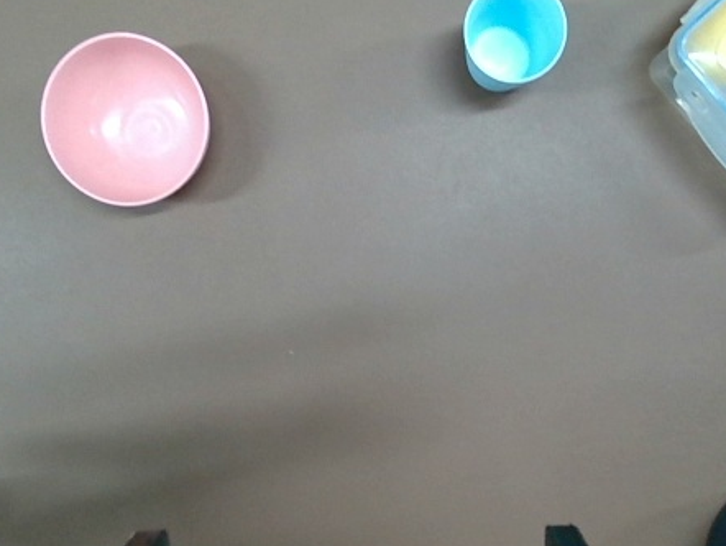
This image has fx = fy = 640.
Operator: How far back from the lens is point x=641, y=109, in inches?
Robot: 21.4 in.
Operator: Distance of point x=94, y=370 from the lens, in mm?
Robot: 597 mm.
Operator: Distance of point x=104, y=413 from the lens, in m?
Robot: 0.600 m.
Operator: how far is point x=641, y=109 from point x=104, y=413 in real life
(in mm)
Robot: 558 mm.
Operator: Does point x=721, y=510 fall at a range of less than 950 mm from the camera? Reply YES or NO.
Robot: YES.
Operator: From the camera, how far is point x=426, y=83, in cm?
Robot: 55.7 cm.
